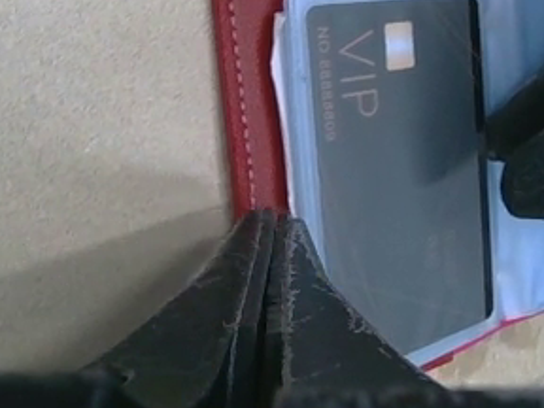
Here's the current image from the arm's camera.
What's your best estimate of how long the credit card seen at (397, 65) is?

8.6 cm

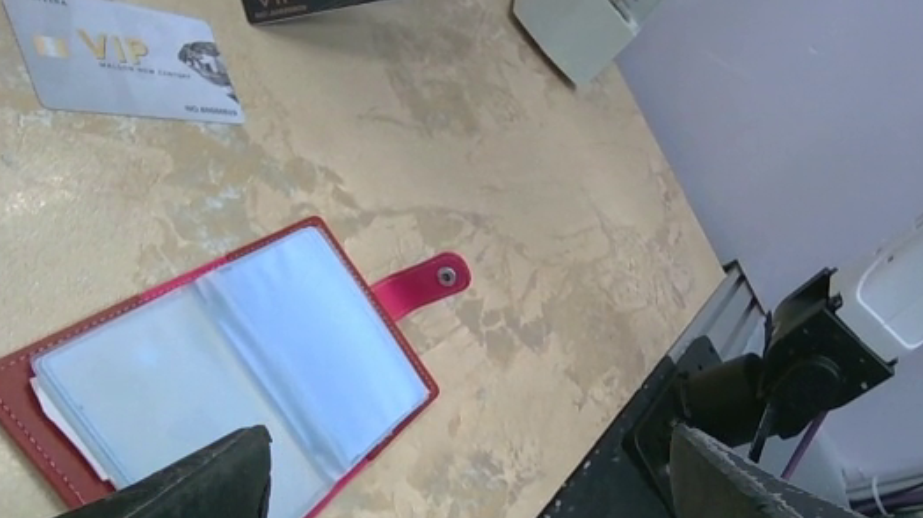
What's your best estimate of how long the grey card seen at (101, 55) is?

8.2 cm

